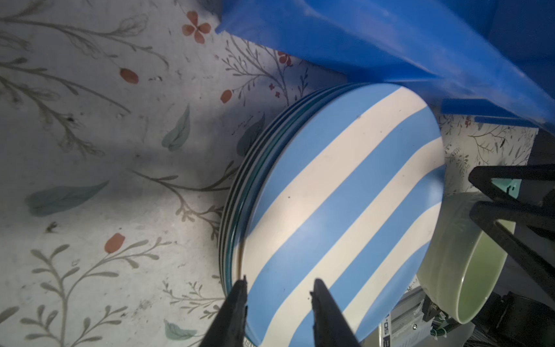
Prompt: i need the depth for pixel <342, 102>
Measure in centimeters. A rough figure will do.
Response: 13 centimeters

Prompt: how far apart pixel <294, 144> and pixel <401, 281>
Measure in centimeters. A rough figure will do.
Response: 19 centimeters

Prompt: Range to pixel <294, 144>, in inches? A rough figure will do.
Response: 5 inches

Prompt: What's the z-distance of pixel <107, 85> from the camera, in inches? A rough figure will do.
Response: 4 inches

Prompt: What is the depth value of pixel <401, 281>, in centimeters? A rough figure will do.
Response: 22 centimeters

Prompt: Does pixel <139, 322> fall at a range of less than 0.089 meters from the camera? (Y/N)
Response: N

